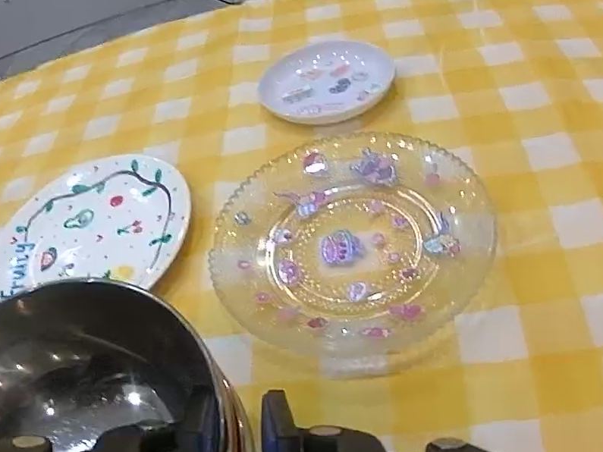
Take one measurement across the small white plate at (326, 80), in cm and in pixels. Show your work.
Real size ≈ 9.8 cm
Edge pixels: (257, 96), (396, 68)
Size in the image = √((396 - 257)² + (96 - 68)²) = 142 px
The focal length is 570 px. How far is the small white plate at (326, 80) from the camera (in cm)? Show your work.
Depth = focal length · real size / size in the image = 570 · 9.8 / 142 = 39.3 cm
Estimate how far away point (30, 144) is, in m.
0.462
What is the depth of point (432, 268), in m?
0.265
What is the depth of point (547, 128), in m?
0.301
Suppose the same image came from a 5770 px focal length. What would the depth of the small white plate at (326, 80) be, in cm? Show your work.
Depth = focal length · real size / size in the image = 5770 · 9.8 / 142 = 398.2 cm
